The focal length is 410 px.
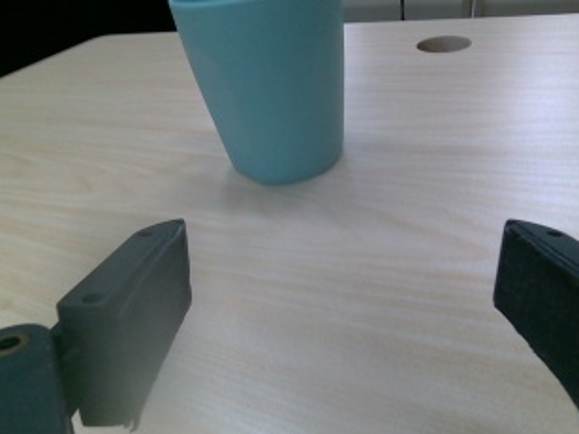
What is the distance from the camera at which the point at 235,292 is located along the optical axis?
0.179m

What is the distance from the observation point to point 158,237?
0.089 metres

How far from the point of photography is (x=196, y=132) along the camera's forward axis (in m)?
0.317

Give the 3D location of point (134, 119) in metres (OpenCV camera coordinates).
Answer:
(-0.134, -0.085, 0.359)

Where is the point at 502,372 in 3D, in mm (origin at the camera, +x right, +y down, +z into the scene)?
(70, 51, 131)

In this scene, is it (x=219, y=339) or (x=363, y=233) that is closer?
(x=219, y=339)

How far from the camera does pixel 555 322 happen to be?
0.077 meters

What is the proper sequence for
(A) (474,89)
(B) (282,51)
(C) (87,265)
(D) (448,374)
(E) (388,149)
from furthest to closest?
(A) (474,89)
(E) (388,149)
(C) (87,265)
(B) (282,51)
(D) (448,374)

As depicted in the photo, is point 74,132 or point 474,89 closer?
point 474,89

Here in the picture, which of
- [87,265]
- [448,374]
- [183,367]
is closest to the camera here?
[448,374]

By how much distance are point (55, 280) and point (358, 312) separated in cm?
14.9

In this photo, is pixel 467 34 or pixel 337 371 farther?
pixel 467 34

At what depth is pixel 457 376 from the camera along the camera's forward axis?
0.133 m

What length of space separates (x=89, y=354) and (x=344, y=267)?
12.6cm

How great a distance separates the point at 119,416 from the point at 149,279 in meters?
0.024

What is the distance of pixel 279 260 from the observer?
190 mm

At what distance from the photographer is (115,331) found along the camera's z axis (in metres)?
0.066

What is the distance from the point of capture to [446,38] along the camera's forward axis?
0.390 meters

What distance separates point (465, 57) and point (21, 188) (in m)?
0.364

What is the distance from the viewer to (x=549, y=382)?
12.6cm

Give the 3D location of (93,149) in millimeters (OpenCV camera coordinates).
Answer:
(-153, -53, 324)

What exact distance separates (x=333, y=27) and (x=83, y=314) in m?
0.181

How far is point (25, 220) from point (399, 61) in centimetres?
31.7
